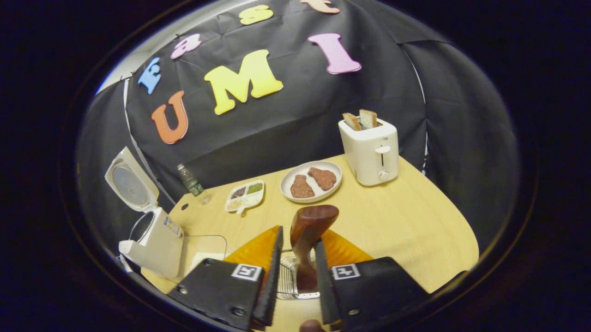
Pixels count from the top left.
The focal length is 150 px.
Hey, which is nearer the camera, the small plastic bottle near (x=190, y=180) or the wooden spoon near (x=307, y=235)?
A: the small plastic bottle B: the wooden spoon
B
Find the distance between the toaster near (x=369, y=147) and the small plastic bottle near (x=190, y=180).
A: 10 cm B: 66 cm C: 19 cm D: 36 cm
B
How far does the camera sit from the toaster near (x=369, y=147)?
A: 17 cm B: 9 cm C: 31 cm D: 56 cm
C
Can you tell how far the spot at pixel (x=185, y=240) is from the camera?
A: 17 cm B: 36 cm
B
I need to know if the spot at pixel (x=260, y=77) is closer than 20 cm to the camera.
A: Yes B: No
B
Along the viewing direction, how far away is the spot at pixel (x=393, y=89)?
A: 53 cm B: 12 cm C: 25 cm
A
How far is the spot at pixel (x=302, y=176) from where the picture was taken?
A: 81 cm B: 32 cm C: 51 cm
C
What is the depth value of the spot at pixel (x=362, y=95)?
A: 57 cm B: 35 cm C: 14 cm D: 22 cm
A
